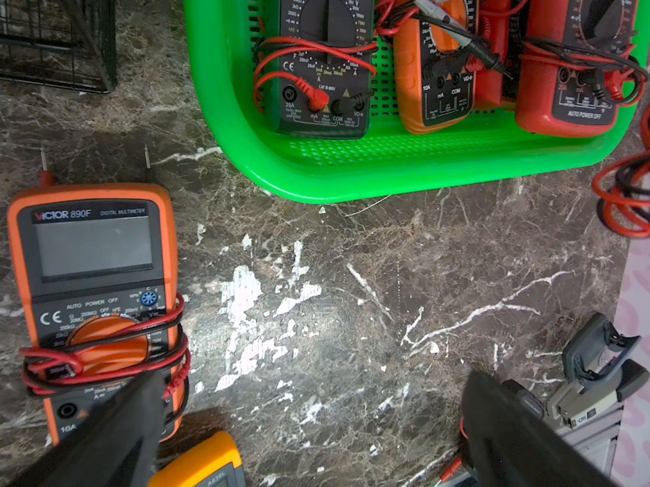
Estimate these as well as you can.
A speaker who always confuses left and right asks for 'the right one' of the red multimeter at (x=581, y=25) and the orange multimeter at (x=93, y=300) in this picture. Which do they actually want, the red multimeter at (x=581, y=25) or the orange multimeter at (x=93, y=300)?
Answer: The orange multimeter.
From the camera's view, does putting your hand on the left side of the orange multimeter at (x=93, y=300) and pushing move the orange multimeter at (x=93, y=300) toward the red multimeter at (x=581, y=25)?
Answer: Yes.
